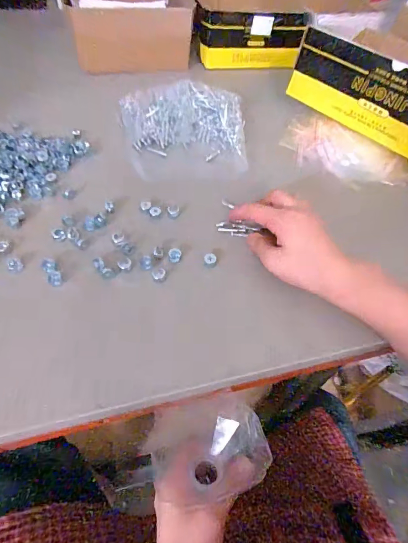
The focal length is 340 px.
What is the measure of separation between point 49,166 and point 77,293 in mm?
212

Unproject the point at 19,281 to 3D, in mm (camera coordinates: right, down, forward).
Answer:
(-187, 10, 341)

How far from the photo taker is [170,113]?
52.7 centimetres

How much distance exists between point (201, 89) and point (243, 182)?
194 millimetres

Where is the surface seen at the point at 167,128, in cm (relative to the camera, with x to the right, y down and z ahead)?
(-5.7, -22.4, 52.4)

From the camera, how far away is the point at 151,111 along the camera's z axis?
1.709 ft

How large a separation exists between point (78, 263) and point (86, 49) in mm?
514

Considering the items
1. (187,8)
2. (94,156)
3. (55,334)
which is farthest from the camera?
(187,8)

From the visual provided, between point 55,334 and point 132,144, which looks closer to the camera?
point 55,334

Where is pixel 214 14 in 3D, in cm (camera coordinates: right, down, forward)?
(2.0, -47.9, 62.7)

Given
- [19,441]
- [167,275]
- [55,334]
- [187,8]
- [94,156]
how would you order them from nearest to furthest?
[19,441], [55,334], [167,275], [94,156], [187,8]

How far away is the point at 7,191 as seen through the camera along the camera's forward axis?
16.56 inches

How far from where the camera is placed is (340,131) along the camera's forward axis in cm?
53.0

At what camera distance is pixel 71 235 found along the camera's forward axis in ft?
1.266

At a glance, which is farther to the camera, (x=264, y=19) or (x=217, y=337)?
(x=264, y=19)

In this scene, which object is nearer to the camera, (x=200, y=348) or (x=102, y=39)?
(x=200, y=348)

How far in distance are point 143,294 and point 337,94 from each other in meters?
0.436

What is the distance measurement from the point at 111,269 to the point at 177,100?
324mm

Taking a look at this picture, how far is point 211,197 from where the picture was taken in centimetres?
44.6

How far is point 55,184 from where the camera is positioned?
442 mm

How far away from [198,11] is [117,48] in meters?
0.168

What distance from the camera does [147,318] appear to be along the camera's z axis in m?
0.346

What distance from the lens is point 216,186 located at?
0.464 m
